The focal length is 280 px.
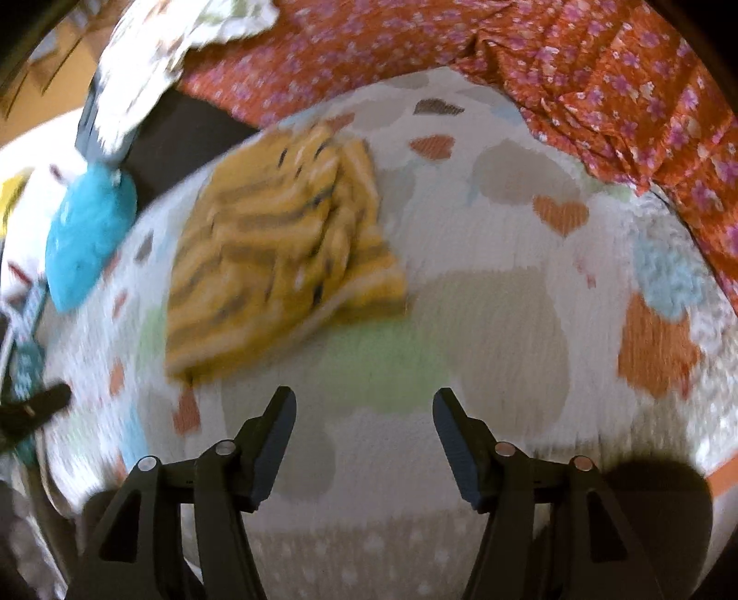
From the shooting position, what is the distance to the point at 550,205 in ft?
0.686

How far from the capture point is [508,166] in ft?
0.806

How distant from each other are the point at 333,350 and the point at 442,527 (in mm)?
145

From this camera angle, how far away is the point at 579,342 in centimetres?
15.4

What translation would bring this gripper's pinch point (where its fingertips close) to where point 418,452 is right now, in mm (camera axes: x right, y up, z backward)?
(33, -48, -31)

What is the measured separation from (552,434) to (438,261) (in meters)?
0.154

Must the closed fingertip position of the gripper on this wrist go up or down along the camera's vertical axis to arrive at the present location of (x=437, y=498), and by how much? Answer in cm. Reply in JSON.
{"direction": "down", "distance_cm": 7.5}

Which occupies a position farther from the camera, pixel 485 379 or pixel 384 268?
pixel 384 268

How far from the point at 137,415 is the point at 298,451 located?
227 millimetres

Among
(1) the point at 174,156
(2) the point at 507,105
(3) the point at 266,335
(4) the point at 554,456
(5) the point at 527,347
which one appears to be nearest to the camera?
(4) the point at 554,456

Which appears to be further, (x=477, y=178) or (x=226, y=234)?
(x=477, y=178)

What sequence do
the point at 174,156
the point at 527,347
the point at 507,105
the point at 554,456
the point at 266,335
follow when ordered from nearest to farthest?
the point at 554,456, the point at 527,347, the point at 266,335, the point at 507,105, the point at 174,156

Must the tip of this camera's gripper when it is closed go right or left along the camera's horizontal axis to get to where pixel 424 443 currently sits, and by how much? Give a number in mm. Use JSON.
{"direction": "right", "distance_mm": 37}

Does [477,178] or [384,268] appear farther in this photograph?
[477,178]

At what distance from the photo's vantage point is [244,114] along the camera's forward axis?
443mm

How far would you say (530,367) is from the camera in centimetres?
16.0

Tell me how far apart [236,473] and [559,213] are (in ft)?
0.952

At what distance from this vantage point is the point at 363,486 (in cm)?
15.9

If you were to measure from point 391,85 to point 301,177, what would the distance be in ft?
1.218

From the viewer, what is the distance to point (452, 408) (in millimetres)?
97

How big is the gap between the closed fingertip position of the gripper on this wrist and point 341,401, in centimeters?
6.5

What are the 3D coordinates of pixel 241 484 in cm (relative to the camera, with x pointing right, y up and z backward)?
(-3.3, -4.6, -6.3)

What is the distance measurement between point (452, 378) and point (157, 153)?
2.452 ft

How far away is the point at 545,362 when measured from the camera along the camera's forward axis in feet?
0.518

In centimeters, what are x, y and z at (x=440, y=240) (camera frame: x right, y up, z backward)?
(6.4, 6.4, -22.7)

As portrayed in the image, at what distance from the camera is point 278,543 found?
0.151m

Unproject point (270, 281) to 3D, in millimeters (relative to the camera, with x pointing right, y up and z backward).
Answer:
(-62, 23, -182)
